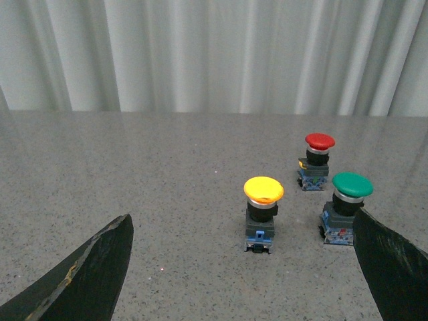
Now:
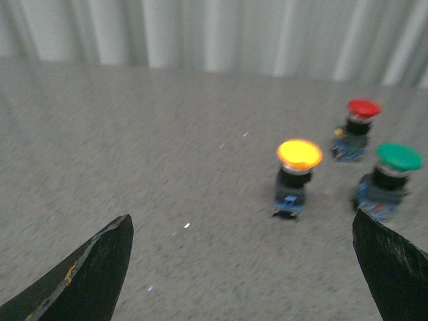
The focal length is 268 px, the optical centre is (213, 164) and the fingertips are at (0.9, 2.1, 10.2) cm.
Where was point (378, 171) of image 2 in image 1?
[337, 198]
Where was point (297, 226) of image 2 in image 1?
[270, 258]
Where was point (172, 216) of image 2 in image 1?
[148, 260]
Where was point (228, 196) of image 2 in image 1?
[202, 234]
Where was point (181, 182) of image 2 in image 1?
[155, 225]
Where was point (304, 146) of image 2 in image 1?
[268, 181]
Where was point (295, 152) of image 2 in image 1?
[259, 188]
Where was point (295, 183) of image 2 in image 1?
[263, 217]
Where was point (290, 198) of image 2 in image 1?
[260, 232]
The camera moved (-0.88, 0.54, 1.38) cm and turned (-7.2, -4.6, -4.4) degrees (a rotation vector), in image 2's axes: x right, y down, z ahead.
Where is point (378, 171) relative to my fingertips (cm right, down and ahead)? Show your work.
Same point in image 1: (337, 198)
Lens distortion: small
Without the rotation = (337, 198) rotated by (7.2, 4.6, 4.4) degrees = (361, 175)
Shift in x = 361 − 378 = -17 px
Pixels from centre = 361 − 213 = 148 px
Depth = (focal length × move right − pixels from centre × move ahead) / shift = (268 × (-0.88) − 148 × 1.38) / (-17) = (-235.84 − 204.24) / (-17) = -440.08 / (-17) = 25.9 cm
Right of the camera ≈ 16.1 cm
Down from the camera ≈ 0.7 cm
From the fingertips = (right, down, depth) − fingertips = (16.1, 0.7, 25.9) − (0.9, 2.1, 10.2) = (15.2, -1.4, 15.7) cm
Between the fingers? no
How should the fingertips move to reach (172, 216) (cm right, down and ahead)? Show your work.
Same point in image 1: (148, 260)
Lens distortion: small
Without the rotation = (148, 260) rotated by (7.2, 4.6, 4.4) degrees = (167, 218)
Shift in x = 167 − 172 = -5 px, too small to triangulate
Depth by eye ≈ 27.6 cm
Right of the camera = (x − centre x) × depth / focal length = (172 − 213) × 27.6 / 268 = -4.2 cm
Down from the camera = (y − centre y) × depth / focal length = (216 − 164) × 27.6 / 268 = 5.4 cm
From the fingertips = (right, down, depth) − fingertips = (-4.2, 5.4, 27.6) − (0.9, 2.1, 10.2) = (-5.1, 3.3, 17.4) cm
Between the fingers? no
